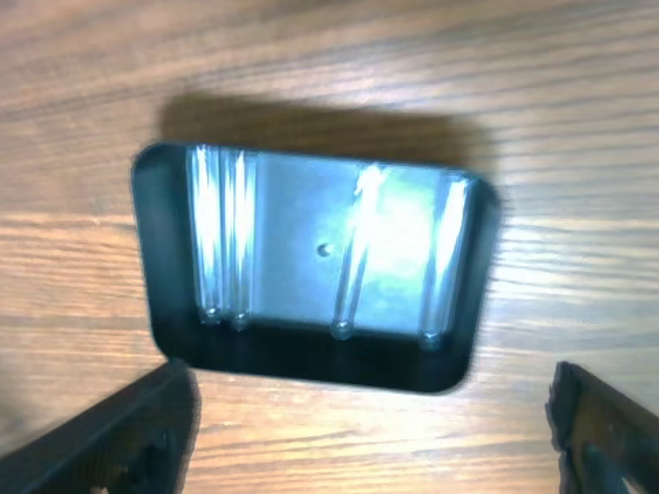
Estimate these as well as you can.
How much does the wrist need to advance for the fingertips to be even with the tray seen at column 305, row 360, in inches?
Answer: 5.2 inches
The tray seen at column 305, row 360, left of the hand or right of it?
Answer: left
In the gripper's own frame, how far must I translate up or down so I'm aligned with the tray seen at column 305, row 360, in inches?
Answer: 4.4 inches down
